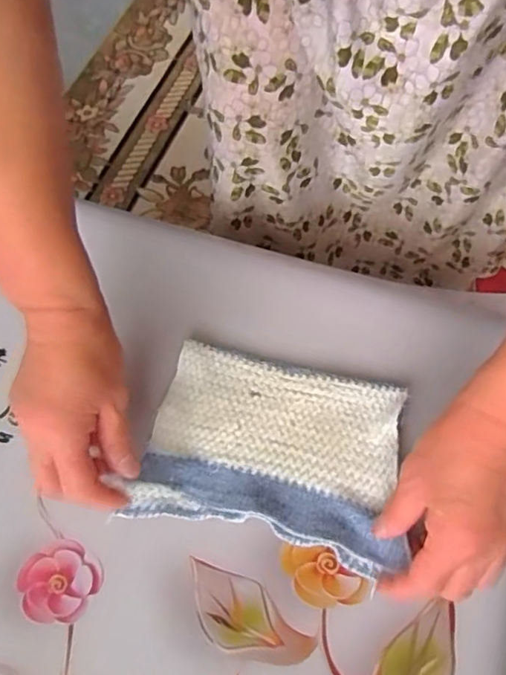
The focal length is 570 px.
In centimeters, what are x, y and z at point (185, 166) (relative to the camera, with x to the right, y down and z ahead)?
(-13.1, -33.2, 111.2)

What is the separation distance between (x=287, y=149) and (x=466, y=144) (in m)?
0.175

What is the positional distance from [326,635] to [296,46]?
17.99 inches

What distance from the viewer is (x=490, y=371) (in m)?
0.311

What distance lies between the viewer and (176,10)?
1.309m

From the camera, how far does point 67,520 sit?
40.5cm

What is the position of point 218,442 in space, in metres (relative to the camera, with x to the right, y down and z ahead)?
(-0.026, 0.078, 0.422)

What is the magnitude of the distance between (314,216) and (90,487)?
425 millimetres

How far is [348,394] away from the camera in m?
0.433

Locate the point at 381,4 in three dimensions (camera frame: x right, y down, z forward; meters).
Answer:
(0.091, -0.236, 0.404)

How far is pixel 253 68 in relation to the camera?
1.629ft

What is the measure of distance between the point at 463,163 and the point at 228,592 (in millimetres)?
456

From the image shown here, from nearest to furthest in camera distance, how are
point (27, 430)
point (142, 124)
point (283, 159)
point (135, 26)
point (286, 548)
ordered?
point (27, 430) → point (286, 548) → point (283, 159) → point (142, 124) → point (135, 26)

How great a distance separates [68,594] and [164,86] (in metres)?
1.087

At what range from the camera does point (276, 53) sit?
488 millimetres

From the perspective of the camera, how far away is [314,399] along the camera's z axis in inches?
16.99

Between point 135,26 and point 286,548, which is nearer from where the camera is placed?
point 286,548

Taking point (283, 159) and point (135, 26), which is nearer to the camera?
point (283, 159)

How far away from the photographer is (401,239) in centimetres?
71.1

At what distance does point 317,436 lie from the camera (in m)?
0.421

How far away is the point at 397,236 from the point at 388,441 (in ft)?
1.215

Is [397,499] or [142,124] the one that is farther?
[142,124]

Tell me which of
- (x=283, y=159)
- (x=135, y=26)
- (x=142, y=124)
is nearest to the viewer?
(x=283, y=159)
